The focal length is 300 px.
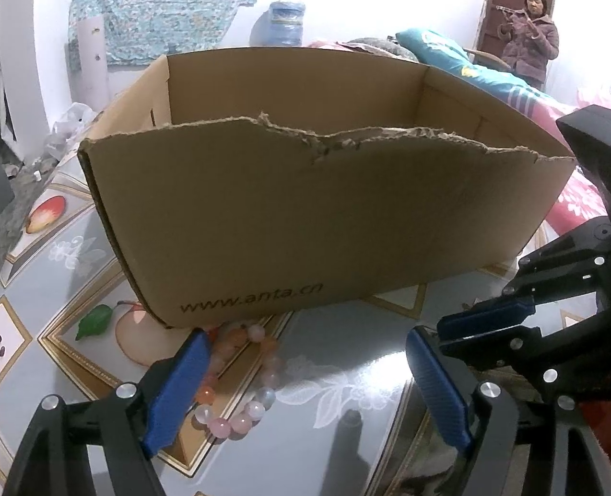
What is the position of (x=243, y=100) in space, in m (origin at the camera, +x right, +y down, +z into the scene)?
(-0.063, -0.149, 0.266)

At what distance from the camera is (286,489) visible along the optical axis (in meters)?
0.10

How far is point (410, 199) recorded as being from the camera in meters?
0.12

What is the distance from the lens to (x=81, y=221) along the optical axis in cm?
20.2

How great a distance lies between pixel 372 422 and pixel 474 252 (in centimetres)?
13.5

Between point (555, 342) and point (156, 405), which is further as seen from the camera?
point (555, 342)

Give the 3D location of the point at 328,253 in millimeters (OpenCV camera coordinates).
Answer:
(11, 3, 137)

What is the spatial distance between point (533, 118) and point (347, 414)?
0.79 meters

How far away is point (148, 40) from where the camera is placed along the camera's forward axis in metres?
1.43

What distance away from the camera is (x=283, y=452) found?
11.1cm

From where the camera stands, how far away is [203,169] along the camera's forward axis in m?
0.09

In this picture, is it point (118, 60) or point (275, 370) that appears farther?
point (118, 60)

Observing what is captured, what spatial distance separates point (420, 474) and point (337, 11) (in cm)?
242.6

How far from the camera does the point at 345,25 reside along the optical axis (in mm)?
1746

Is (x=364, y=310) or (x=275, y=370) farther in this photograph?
(x=364, y=310)

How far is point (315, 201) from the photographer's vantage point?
11.0 cm

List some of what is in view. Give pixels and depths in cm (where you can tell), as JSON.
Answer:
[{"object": "cardboard box", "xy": [307, 210], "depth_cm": 11.3}, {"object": "patterned tablecloth", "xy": [355, 382], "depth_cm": 14.0}, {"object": "bead bracelet", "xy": [254, 382]}]

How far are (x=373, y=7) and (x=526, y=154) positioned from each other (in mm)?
2428
